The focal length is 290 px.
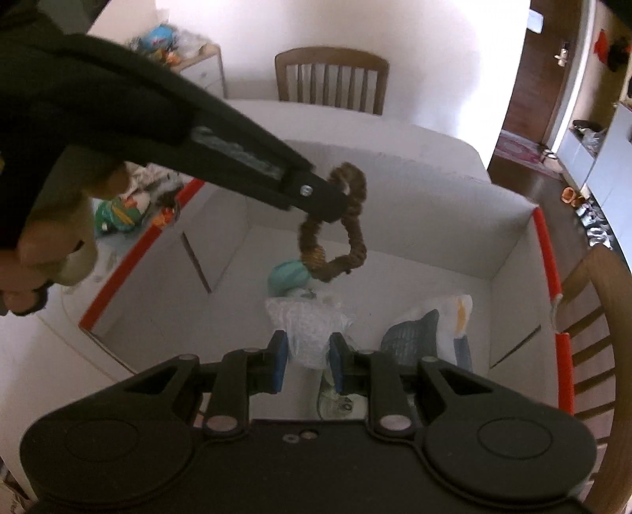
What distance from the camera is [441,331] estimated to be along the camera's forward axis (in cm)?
17.3

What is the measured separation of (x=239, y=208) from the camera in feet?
0.941

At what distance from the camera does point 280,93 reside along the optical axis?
1060mm

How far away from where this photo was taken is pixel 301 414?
0.203m

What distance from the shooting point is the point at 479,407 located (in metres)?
0.056

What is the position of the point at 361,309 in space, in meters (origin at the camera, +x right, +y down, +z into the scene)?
(0.045, 0.035, 0.256)

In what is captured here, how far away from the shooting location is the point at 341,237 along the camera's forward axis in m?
0.299

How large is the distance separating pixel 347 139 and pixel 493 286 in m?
0.327

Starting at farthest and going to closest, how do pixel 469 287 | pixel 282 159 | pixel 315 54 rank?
pixel 315 54 → pixel 469 287 → pixel 282 159

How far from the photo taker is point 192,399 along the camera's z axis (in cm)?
7.4

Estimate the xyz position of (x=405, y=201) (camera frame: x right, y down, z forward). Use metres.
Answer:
(0.083, -0.059, 0.242)

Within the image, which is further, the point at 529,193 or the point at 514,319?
the point at 529,193

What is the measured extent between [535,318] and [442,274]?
12.3cm

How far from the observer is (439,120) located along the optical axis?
1.052 meters

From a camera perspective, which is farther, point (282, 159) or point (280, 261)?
point (280, 261)

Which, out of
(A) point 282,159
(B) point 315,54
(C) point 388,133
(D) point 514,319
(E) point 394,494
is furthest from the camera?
(B) point 315,54

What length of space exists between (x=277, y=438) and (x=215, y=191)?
0.220 m

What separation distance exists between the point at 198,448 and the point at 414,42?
1.269 m

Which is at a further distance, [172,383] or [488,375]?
[488,375]

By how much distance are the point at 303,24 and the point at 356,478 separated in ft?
4.364

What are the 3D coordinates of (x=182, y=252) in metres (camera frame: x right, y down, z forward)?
(-0.098, -0.013, 0.210)

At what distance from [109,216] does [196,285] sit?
0.633 feet

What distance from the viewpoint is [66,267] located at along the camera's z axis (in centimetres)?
8.0
